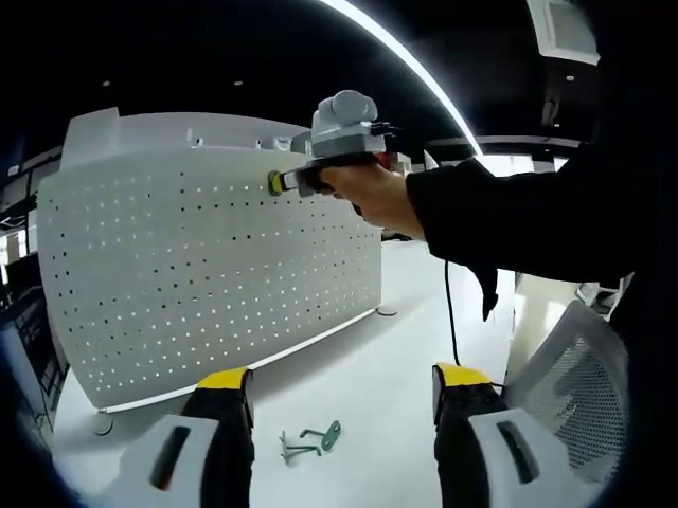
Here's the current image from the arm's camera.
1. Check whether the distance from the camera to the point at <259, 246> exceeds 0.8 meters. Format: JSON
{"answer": false}
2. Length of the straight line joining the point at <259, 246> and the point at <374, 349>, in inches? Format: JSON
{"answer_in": 11.3}
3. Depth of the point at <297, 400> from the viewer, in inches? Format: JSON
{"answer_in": 11.1}
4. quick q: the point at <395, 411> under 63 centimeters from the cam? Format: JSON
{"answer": true}
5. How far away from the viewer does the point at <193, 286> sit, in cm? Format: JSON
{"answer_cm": 27.1}
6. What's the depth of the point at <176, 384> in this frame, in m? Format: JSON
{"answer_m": 0.248}
